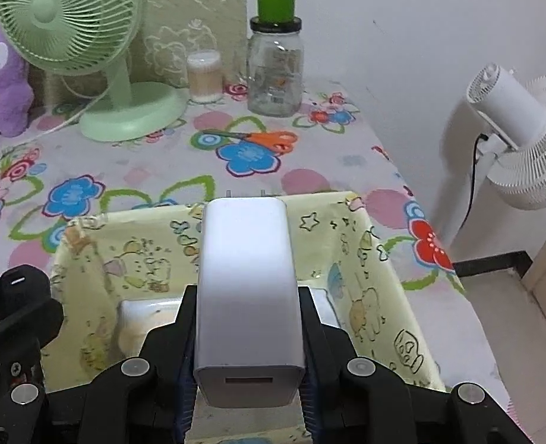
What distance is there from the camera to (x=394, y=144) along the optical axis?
0.751 metres

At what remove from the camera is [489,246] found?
44.13 inches

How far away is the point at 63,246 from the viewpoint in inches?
7.82

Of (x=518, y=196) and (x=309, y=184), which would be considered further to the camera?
(x=518, y=196)

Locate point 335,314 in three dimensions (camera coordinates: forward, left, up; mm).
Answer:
(264, -47, -69)

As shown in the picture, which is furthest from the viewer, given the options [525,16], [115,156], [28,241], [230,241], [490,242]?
[490,242]

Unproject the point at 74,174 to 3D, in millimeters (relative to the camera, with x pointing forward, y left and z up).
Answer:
(416, 253, 59)

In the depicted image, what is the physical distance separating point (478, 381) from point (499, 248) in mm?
1115

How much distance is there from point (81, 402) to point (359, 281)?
180 mm

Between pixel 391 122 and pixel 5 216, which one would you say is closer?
pixel 5 216

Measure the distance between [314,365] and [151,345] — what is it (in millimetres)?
42

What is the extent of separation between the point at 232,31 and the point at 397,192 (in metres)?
0.387

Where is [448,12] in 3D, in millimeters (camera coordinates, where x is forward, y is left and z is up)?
(553, -342, 389)

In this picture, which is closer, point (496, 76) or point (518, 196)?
point (496, 76)

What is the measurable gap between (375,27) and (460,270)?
3.093 feet

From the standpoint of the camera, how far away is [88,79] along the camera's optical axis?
1.850 ft

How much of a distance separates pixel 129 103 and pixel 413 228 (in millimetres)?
431

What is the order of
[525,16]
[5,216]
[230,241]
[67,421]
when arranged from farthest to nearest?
1. [525,16]
2. [5,216]
3. [230,241]
4. [67,421]

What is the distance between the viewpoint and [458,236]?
3.495 feet

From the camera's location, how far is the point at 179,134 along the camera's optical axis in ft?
1.584

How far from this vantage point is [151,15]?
1.685ft

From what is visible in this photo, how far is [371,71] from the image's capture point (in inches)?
24.81

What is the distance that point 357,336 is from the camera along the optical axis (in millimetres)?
222
